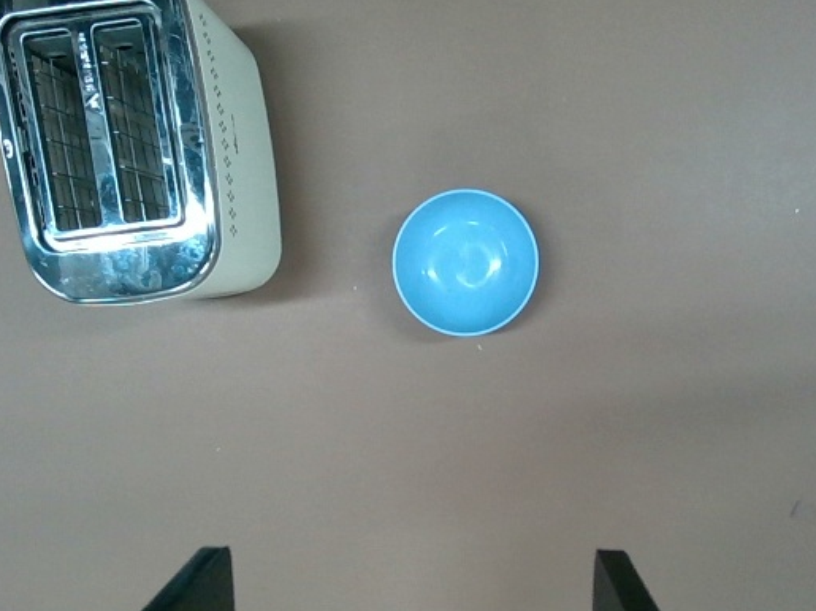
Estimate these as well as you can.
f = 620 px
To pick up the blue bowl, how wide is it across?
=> 138 mm
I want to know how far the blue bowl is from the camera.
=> 597 mm
